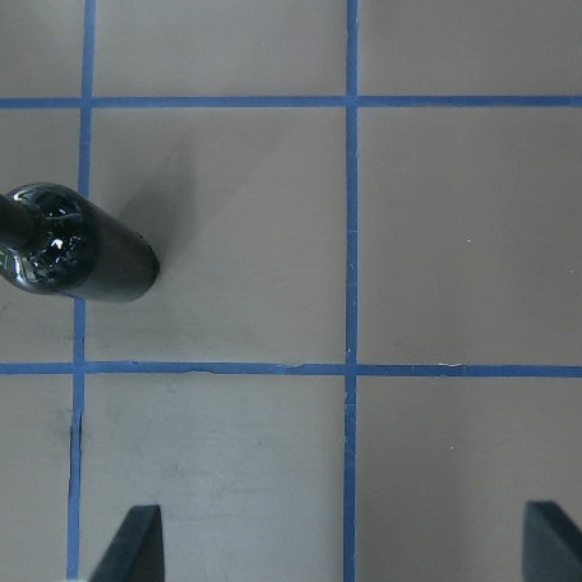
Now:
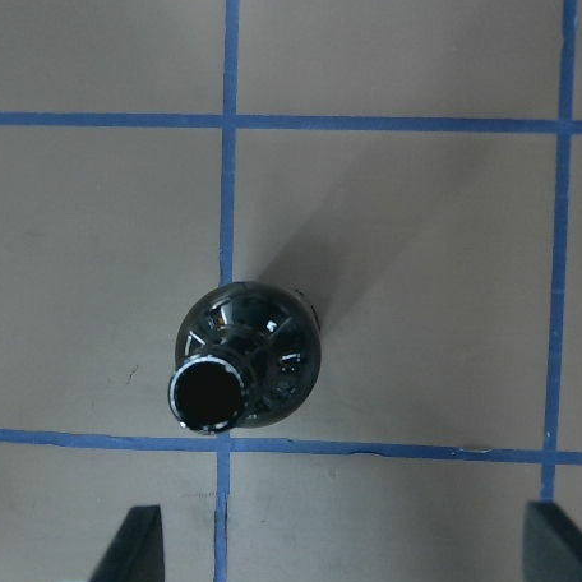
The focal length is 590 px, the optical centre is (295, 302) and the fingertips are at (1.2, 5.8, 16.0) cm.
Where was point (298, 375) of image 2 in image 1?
[78, 249]
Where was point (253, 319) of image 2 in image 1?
[45, 206]
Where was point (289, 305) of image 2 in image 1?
[83, 207]
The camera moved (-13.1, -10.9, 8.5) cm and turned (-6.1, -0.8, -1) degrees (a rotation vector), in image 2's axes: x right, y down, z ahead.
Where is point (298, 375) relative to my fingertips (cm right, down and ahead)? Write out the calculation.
Match in image 1: (78, 249)
Lens distortion: small
Corrected for the turn = (78, 249) rotated by (6.1, 0.8, 1) degrees = (86, 181)
Disparity in x = 86 - 298 = -212 px
Pixels from centre = 86 - 295 = -209 px
Depth = (focal length × move right - pixels from centre × move ahead) / disparity = (590 × (-13.1) - (-209) × 8.5) / (-212) = (-7729 - (-1776.5)) / (-212) = -5952.5 / (-212) = 28.1 cm
Right of the camera = (x - centre x) × depth / focal length = (298 - 295) × 28.1 / 590 = 0.1 cm
Down from the camera = (y - centre y) × depth / focal length = (375 - 302) × 28.1 / 590 = 3.5 cm
From the fingertips = (right, down, depth) - fingertips = (0.1, 3.5, 28.1) - (1.2, 5.8, 16.0) = (-1.1, -2.3, 12.1) cm
Between the fingers? no
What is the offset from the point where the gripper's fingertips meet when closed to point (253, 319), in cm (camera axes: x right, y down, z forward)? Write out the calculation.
Match in image 1: (45, 206)
Lens distortion: small
Corrected for the turn = (45, 206) rotated by (6.1, 0.8, 1) degrees = (51, 136)
Disparity in x = 51 - 253 = -202 px
Pixels from centre = 51 - 295 = -244 px
Depth = (focal length × move right - pixels from centre × move ahead) / disparity = (590 × (-13.1) - (-244) × 8.5) / (-202) = (-7729 - (-2074)) / (-202) = -5655 / (-202) = 28.0 cm
Right of the camera = (x - centre x) × depth / focal length = (253 - 295) × 28.0 / 590 = -2.0 cm
Down from the camera = (y - centre y) × depth / focal length = (319 - 302) × 28.0 / 590 = 0.8 cm
From the fingertips = (right, down, depth) - fingertips = (-2.0, 0.8, 28.0) - (1.2, 5.8, 16.0) = (-3.2, -5.0, 12.0) cm
Between the fingers? no
